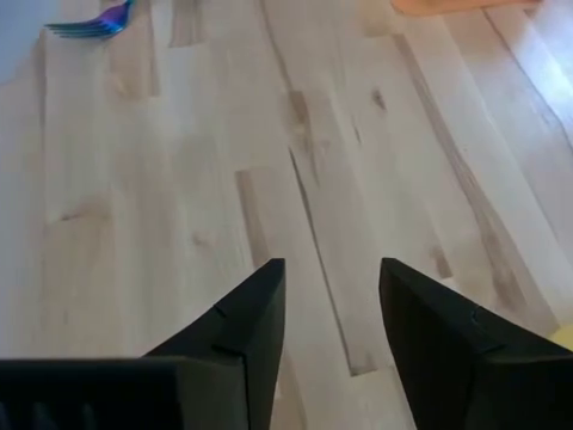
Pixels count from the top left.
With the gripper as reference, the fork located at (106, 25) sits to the left.
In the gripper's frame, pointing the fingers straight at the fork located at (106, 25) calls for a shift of 18.1 centimetres left and 9.0 centimetres up.
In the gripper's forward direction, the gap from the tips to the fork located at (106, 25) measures 26.8 centimetres.
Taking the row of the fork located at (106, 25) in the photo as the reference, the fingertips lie below it.
